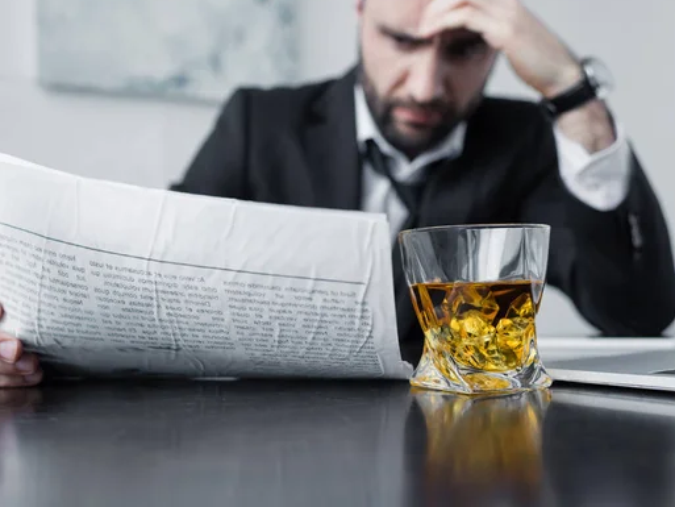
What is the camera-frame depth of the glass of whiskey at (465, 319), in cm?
53.1
